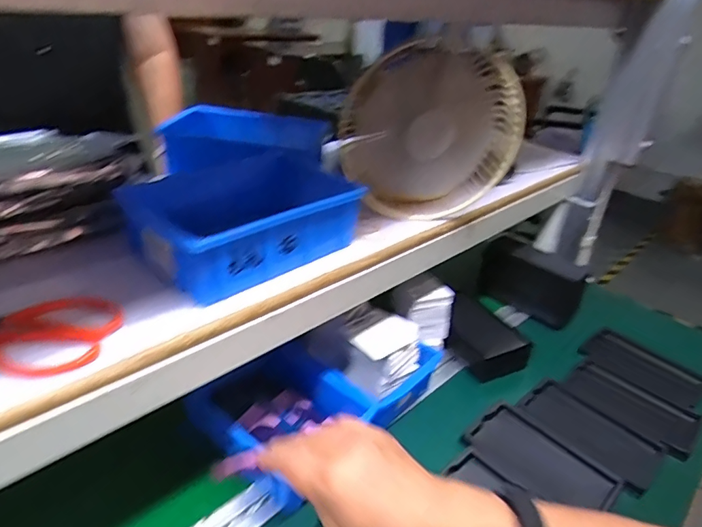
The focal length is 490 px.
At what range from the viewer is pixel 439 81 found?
532 mm

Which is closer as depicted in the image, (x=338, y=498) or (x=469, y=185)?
(x=338, y=498)

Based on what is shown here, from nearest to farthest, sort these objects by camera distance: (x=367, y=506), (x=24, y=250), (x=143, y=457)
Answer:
(x=367, y=506) < (x=24, y=250) < (x=143, y=457)

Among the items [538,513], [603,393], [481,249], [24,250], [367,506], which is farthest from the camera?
[481,249]

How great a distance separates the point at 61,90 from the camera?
2.615 feet

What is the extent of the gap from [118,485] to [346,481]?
428 mm

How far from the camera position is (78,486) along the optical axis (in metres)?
0.577

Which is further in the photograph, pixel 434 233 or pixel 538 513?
pixel 434 233

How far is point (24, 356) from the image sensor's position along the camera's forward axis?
32.3 centimetres

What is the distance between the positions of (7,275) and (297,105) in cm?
76.4

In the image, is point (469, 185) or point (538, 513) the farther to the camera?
point (469, 185)

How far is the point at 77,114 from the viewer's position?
0.826 meters

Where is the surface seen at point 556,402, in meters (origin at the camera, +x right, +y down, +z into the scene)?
(0.273, 0.185, 0.647)

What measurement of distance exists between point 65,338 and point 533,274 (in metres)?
0.677

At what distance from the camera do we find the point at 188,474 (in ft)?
2.064

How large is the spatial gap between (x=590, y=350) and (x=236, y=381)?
536 mm

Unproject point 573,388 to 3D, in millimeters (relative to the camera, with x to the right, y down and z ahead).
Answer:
(305, 171, 667)

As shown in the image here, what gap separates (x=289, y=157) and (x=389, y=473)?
0.337 metres

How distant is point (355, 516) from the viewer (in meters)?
0.300

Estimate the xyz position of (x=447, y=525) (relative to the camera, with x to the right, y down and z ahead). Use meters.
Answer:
(0.061, 0.165, 0.306)

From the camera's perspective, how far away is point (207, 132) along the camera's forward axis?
66.2 cm

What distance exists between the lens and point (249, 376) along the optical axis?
24.13 inches

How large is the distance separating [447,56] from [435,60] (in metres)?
0.020
